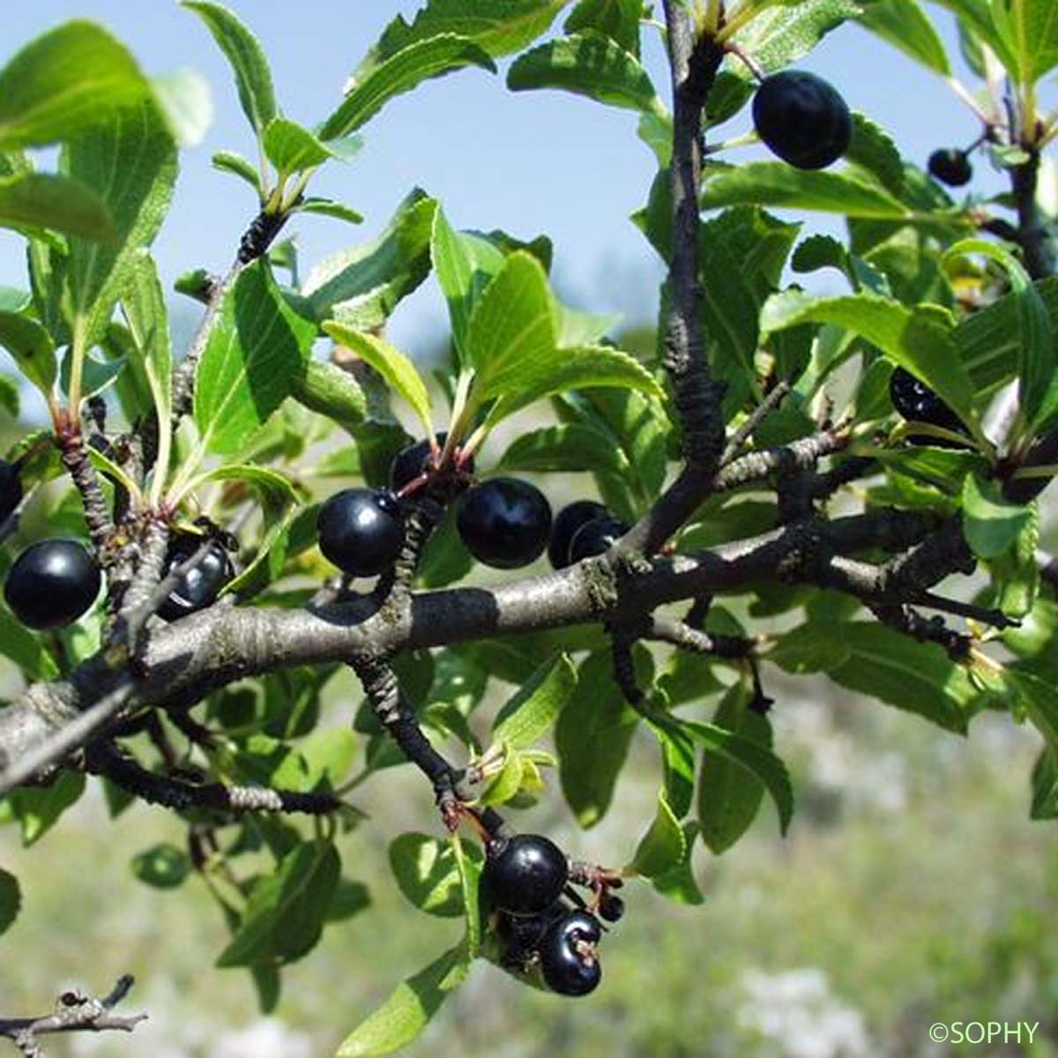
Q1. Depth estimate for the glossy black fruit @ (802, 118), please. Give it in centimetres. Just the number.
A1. 17.8

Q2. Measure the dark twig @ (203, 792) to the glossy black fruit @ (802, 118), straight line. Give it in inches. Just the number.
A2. 3.0

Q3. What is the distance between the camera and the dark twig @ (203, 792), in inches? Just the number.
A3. 7.8

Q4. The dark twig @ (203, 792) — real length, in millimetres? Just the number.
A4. 21

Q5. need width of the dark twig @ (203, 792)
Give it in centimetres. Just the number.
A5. 0.2

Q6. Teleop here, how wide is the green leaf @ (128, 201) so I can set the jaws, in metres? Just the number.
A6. 0.008

